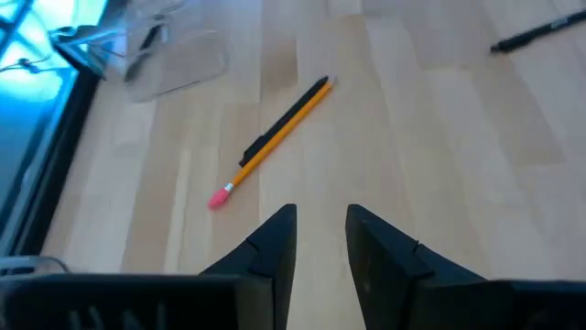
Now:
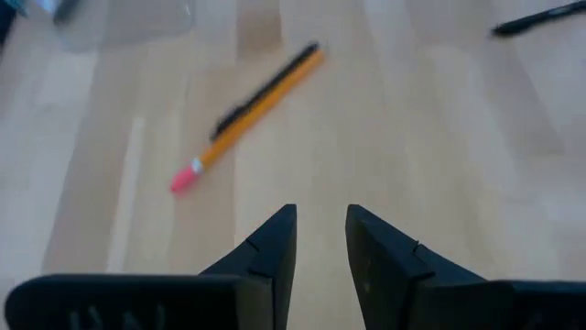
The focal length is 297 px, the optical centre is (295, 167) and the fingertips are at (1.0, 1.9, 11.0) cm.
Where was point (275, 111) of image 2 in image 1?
[291, 137]
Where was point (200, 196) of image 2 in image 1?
[232, 212]
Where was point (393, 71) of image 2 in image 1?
[395, 95]
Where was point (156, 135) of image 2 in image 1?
[198, 164]
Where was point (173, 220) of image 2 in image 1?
[212, 232]
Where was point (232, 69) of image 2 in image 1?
[256, 105]
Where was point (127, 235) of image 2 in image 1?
[178, 245]
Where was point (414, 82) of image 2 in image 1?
[414, 103]
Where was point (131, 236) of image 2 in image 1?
[181, 246]
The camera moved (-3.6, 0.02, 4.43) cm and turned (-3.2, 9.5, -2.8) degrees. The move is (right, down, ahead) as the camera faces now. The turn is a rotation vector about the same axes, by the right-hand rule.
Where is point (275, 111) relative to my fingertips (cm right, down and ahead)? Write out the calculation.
Match in image 1: (291, 137)
Lens distortion: small
With the camera's turn undone = (291, 137) rotated by (3.2, -9.5, 2.8) degrees = (243, 118)
Parallax in x = 243 - 275 = -32 px
Pixels from centre = 243 - 295 = -52 px
Depth = (focal length × move right - pixels from centre × move ahead) / parallax = (297 × (-3.6) - (-52) × 4.43) / (-32) = (-1069.2 - (-230.36)) / (-32) = -838.84 / (-32) = 26.2 cm
Right of the camera = (x - centre x) × depth / focal length = (275 - 295) × 26.2 / 297 = -1.8 cm
Down from the camera = (y - centre y) × depth / focal length = (111 - 167) × 26.2 / 297 = -4.9 cm
Offset = (right, down, depth) - fingertips = (-1.8, -4.9, 26.2) - (1.0, 1.9, 11.0) = (-2.8, -6.8, 15.2) cm
Between the fingers? no
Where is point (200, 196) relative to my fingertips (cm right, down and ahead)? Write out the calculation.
Match in image 1: (232, 212)
Lens distortion: small
With the camera's turn undone = (232, 212) rotated by (3.2, -9.5, 2.8) degrees = (177, 192)
Parallax in x = 177 - 200 = -23 px
Pixels from centre = 177 - 295 = -118 px
Depth = (focal length × move right - pixels from centre × move ahead) / parallax = (297 × (-3.6) - (-118) × 4.43) / (-23) = (-1069.2 - (-522.74)) / (-23) = -546.46 / (-23) = 23.8 cm
Right of the camera = (x - centre x) × depth / focal length = (200 - 295) × 23.8 / 297 = -7.6 cm
Down from the camera = (y - centre y) × depth / focal length = (196 - 167) × 23.8 / 297 = 2.3 cm
Offset = (right, down, depth) - fingertips = (-7.6, 2.3, 23.8) - (1.0, 1.9, 11.0) = (-8.6, 0.4, 12.8) cm
Between the fingers? no
